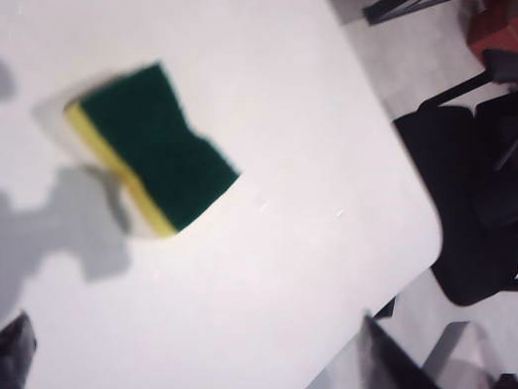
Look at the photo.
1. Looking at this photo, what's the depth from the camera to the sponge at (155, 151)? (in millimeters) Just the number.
295
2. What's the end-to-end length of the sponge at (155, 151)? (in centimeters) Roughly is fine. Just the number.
10
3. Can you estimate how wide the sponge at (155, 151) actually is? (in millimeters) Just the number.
60
